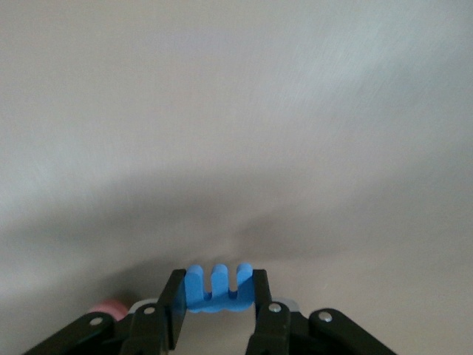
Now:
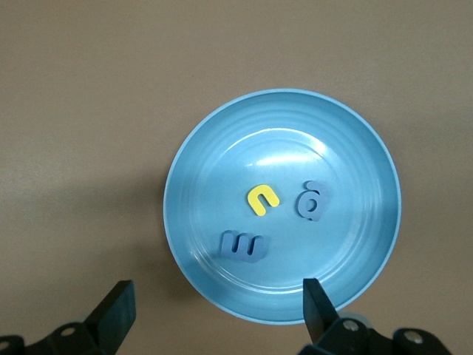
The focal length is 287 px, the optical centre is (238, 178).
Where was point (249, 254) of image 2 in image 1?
out of view
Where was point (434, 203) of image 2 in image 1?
out of view
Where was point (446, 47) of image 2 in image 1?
out of view
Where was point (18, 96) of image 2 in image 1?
out of view
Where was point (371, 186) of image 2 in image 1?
out of view
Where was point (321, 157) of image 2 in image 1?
out of view
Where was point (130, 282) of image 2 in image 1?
on the gripper
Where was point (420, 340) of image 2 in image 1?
on the gripper
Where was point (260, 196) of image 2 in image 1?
out of view
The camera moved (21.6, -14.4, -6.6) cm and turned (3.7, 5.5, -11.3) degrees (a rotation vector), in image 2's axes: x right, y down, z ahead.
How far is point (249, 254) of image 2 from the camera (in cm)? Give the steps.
In image 1: out of view, so can't triangulate
Depth by eye ≈ 25.5 cm
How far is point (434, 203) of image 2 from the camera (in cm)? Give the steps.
In image 1: out of view, so can't triangulate
Depth by eye ≈ 26.2 cm
